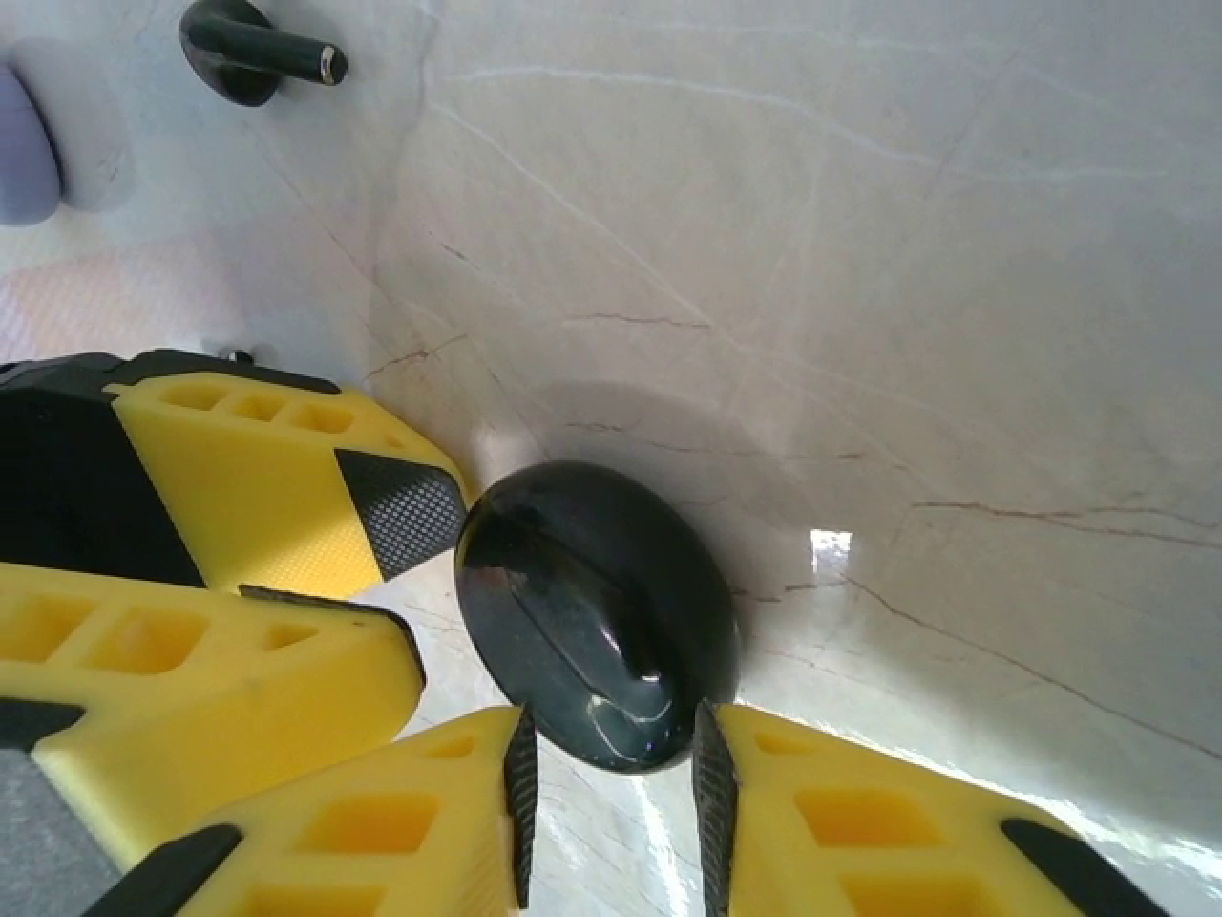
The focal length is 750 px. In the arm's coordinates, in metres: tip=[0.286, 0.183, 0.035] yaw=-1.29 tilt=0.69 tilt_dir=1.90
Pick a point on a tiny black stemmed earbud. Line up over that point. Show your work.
Tiny black stemmed earbud: pixel (239, 56)
Going straight down, the gripper lands at: (653, 705)
Offset right in the image ≈ -0.086 m
Offset up in the image ≈ 0.077 m
Image right, in the arm's axes = (cos(yaw), sin(yaw)) = (cos(-1.29), sin(-1.29)) = (0.277, -0.961)
Image up, in the arm's axes = (-sin(yaw), cos(yaw)) = (0.961, 0.277)
Move = offset right * image right + offset up * image up = -0.086 * (0.277, -0.961) + 0.077 * (0.961, 0.277) = (0.050, 0.104) m
Goal = tip + move = (0.286, 0.183) + (0.050, 0.104) = (0.336, 0.287) m
Distance to move = sqrt(0.050^2 + 0.104^2) = 0.115 m
Lined up before moving (within 0.02 m)? 0.115 >= 0.02, so no
